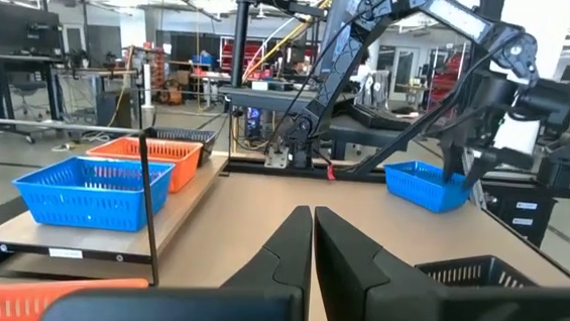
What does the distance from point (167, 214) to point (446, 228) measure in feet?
1.519

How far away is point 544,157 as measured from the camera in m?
0.724

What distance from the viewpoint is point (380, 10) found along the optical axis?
591 mm

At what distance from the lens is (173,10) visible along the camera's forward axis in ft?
12.090

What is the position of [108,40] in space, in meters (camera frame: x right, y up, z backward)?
(-2.014, 1.364, -3.698)

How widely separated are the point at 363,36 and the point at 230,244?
451 millimetres

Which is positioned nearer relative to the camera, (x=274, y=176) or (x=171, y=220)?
(x=171, y=220)

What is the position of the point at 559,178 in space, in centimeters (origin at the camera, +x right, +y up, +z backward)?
(59.9, -3.9, -70.8)

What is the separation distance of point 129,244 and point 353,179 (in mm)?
536

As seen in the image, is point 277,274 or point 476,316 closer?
point 476,316

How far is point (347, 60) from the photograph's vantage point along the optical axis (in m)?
0.658

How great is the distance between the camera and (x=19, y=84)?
10.160ft

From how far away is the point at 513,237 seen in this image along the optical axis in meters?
0.552

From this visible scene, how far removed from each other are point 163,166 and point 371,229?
0.350 metres

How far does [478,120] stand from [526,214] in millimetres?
344

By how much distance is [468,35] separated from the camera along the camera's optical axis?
540 millimetres

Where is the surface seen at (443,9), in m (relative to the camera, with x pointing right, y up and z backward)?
(0.266, 0.254, -0.548)

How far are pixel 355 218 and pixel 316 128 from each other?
0.231 meters

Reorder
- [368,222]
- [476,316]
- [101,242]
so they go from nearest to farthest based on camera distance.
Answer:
[476,316] < [101,242] < [368,222]

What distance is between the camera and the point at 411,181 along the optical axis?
0.668 m

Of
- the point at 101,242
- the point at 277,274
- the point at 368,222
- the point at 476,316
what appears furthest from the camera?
the point at 368,222

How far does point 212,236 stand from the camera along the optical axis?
50.0 cm

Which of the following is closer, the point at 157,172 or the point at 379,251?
the point at 379,251
